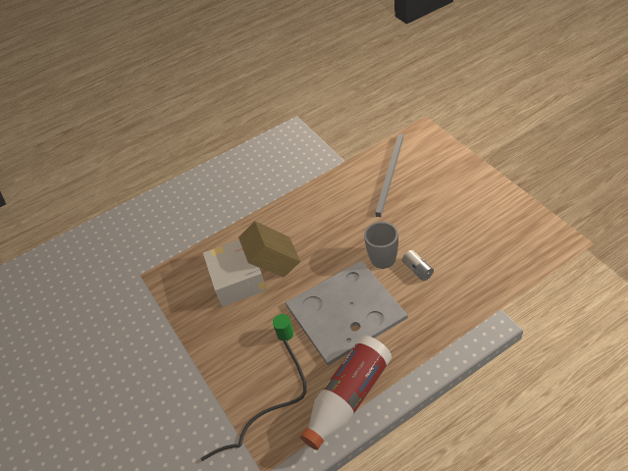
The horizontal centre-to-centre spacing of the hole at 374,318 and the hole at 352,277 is 9 cm.
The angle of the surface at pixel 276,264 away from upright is 0 degrees.
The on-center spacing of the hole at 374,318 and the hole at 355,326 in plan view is 3 cm.
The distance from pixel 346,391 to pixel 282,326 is 16 cm.
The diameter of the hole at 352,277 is 2 cm.
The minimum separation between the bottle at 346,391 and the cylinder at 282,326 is 10 cm.
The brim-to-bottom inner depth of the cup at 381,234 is 6 cm.
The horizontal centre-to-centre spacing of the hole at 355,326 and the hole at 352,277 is 9 cm.
